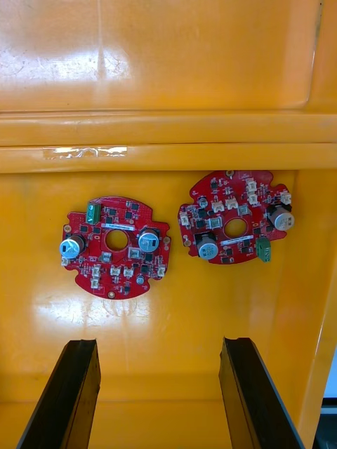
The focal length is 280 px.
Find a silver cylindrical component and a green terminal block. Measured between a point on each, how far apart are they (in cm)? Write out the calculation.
Silver cylindrical component: at (147, 240), depth: about 22.0 cm
Green terminal block: at (263, 248), depth: about 23.1 cm
Gap in the image plane: about 9.7 cm
Depth gap = 23.1 - 22.0 = 1.1 cm
Distance = sqrt(gap in the image plane^2 + depth gap^2) = sqrt(9.7^2 + 1.1^2) = 9.8 cm
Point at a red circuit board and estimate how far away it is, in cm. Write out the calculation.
Pixel: (137, 217)
Edges: (116, 196), (116, 299)
Size in the image = 299 - 196 = 103 px
Real size: about 9.4 cm
Distance from the camera = focal length * real size / size in the image = 280 * 9.4 / 103 = 25.6 cm
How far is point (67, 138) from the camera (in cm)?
15.4
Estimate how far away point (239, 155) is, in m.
0.156
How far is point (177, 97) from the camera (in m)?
0.205
